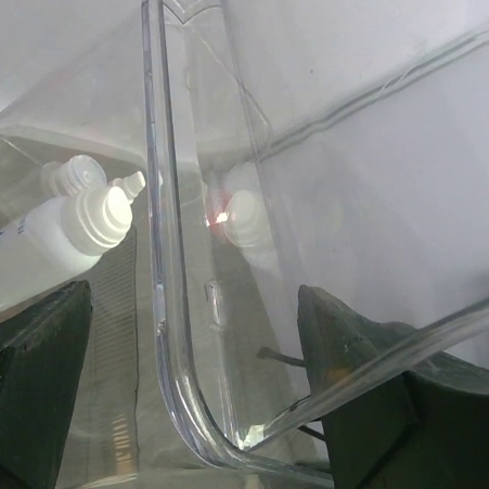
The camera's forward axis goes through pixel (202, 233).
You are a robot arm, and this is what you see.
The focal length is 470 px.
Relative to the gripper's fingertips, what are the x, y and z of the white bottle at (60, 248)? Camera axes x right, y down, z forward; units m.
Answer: -0.067, -0.010, 0.081
